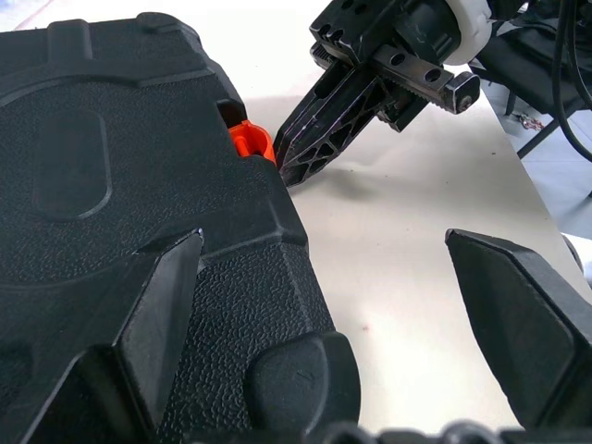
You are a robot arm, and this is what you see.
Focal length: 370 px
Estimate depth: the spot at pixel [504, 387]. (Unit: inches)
3.1
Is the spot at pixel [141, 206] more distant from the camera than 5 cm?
yes
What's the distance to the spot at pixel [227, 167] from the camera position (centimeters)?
12.9
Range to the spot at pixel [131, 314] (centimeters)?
6.3
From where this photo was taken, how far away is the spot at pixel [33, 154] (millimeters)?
133
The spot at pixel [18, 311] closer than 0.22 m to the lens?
yes
